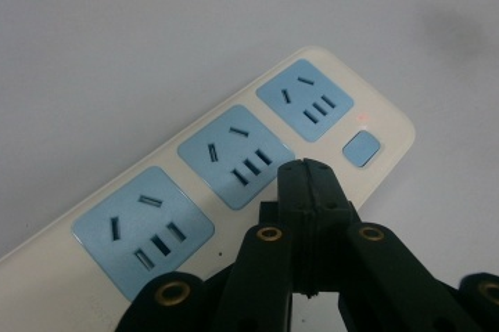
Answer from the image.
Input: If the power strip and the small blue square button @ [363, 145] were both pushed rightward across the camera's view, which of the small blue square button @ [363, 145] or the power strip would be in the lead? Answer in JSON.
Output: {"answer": "the small blue square button"}
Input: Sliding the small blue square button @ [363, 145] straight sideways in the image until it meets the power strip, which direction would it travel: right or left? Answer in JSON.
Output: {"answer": "left"}
